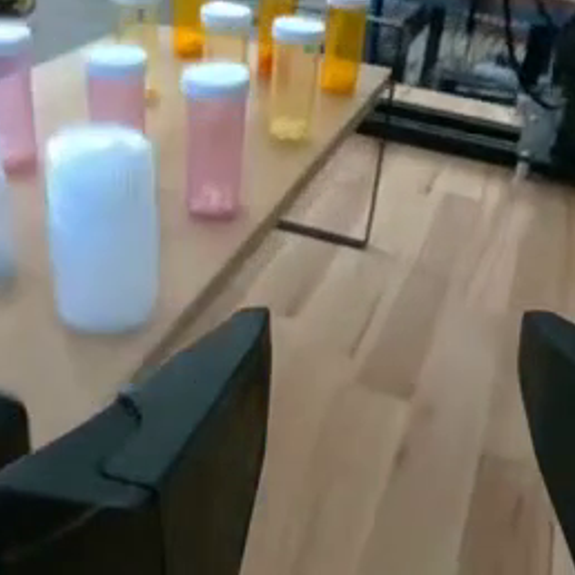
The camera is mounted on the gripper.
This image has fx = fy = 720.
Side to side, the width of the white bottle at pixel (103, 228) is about 0.031 meters.
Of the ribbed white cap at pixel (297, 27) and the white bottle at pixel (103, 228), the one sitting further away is the ribbed white cap.
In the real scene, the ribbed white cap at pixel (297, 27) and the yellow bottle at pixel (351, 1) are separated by 0.083 meters, point to point.
